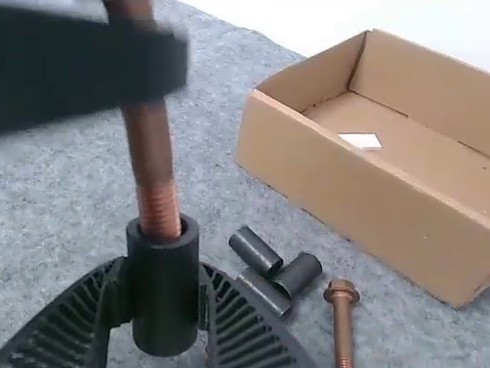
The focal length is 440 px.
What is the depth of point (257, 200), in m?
0.333
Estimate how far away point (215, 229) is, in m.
0.309
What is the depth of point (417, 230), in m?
0.268
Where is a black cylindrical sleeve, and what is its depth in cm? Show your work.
Pixel: (161, 285)
Edge pixels: (128, 286), (198, 286)
Size in the image = 198 − 128 = 70 px
True size ≈ 2.0 cm
Depth = focal length × true size ÷ size in the image = 440 × 2.0 ÷ 70 = 12.6 cm
